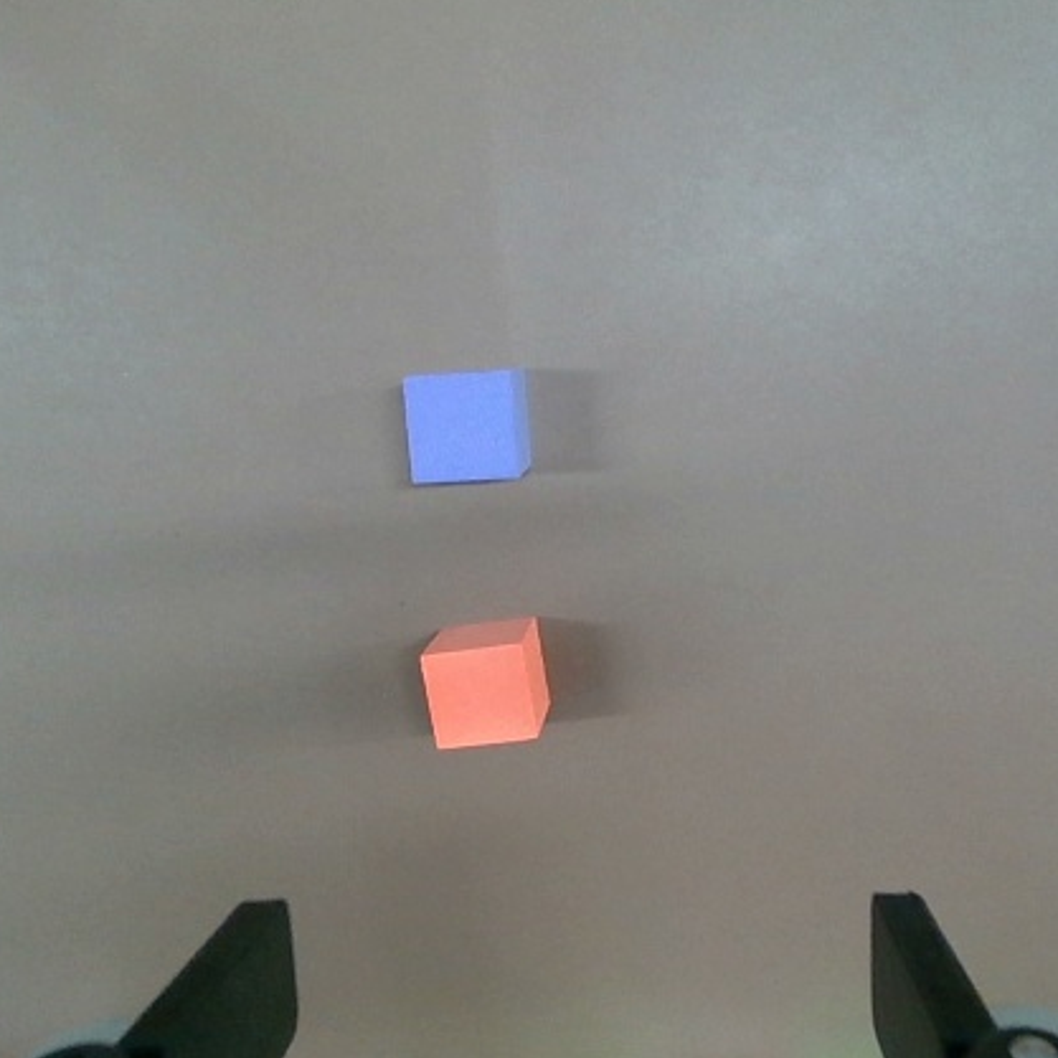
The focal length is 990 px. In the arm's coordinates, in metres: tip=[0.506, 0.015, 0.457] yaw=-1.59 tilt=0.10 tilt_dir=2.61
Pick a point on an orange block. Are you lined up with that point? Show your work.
Orange block: pixel (480, 666)
Where the gripper would land: (660, 501)
Error right in the image ≈ -0.103 m
Error up in the image ≈ -0.088 m
Image right, in the arm's axes = (cos(yaw), sin(yaw)) = (cos(-1.59), sin(-1.59)) = (-0.019, -1.000)
Image up, in the arm's axes = (-sin(yaw), cos(yaw)) = (1.000, -0.019)
Move = error right * image right + error up * image up = -0.103 * (-0.019, -1.000) + (-0.088) * (1.000, -0.019) = (-0.086, 0.105) m
Target = tip + move = (0.506, 0.015) + (-0.086, 0.105) = (0.420, 0.120) m
Length of the move = sqrt((-0.086)^2 + 0.105^2) = 0.136 m
Lined up (within 0.02 m)? 0.136 >= 0.02, so no
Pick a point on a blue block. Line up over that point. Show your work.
Blue block: pixel (465, 417)
Where the gripper would land: (660, 501)
Error right in the image ≈ -0.106 m
Error up in the image ≈ 0.056 m
Image right, in the arm's axes = (cos(yaw), sin(yaw)) = (cos(-1.59), sin(-1.59)) = (-0.019, -1.000)
Image up, in the arm's axes = (-sin(yaw), cos(yaw)) = (1.000, -0.019)
Move = error right * image right + error up * image up = -0.106 * (-0.019, -1.000) + 0.056 * (1.000, -0.019) = (0.058, 0.105) m
Target = tip + move = (0.506, 0.015) + (0.058, 0.105) = (0.564, 0.120) m
Length of the move = sqrt(0.058^2 + 0.105^2) = 0.120 m
Lined up to begin with (within 0.02 m)? 0.120 >= 0.02, so no
